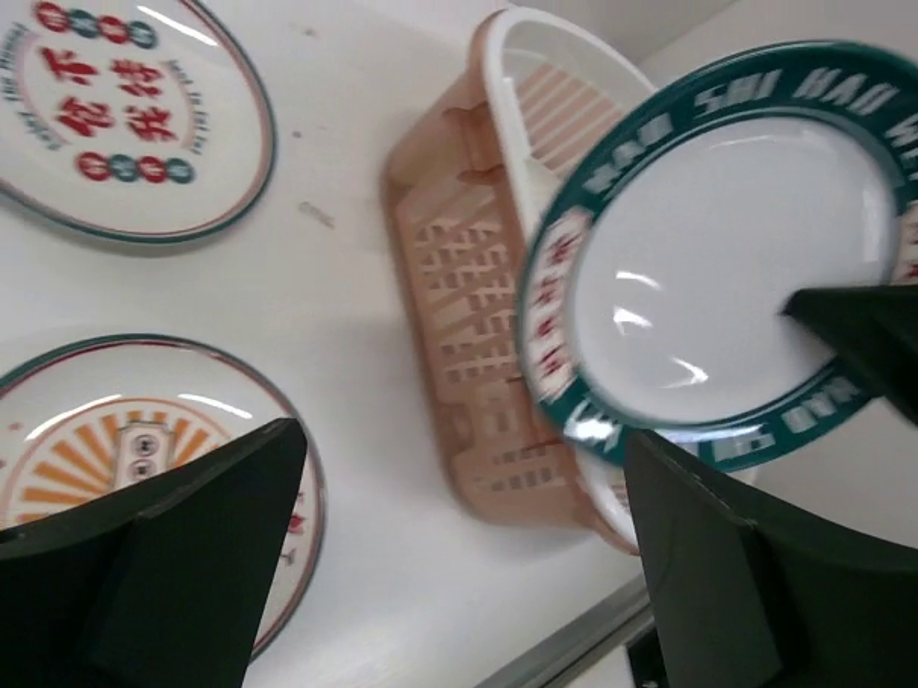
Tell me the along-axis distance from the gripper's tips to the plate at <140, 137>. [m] That'd be 0.266 metres.
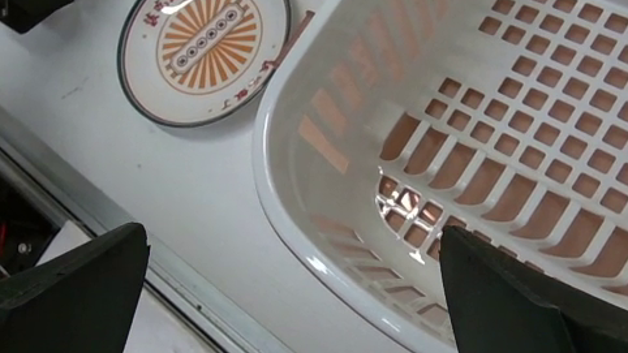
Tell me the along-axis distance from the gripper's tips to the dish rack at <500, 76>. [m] That'd be 0.253 metres.
